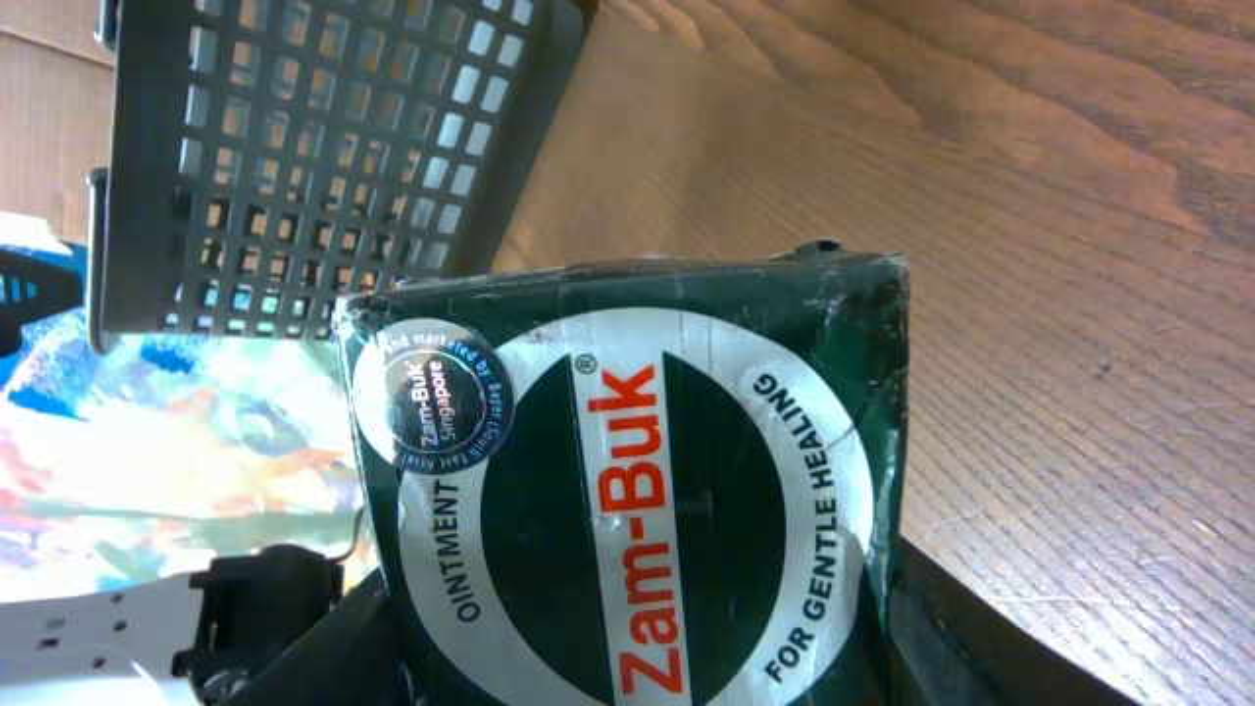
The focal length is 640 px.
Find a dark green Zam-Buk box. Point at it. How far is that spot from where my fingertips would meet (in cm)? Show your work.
Where the fingertips would meet: pixel (620, 584), depth ≈ 9.5 cm
Dark green Zam-Buk box: pixel (630, 418), depth ≈ 6.9 cm
Ahead = object depth - fingertip depth = 6.9 - 9.5 = -2.6 cm
Right of the fingertips ≈ 0.1 cm
Down from the fingertips ≈ -2.7 cm
Straight-line distance = √(ahead² + right² + down²) = √((-2.6)² + 0.1² + (-2.7)²) = 3.7 cm
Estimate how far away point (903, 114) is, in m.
0.215
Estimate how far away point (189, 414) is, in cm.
88.9
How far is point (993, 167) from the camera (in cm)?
18.4
